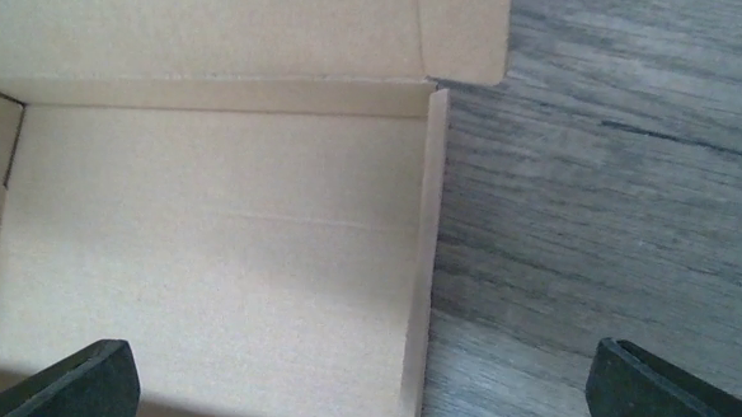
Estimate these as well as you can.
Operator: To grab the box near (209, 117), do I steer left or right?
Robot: left
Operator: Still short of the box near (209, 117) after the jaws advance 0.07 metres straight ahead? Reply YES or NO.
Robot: YES
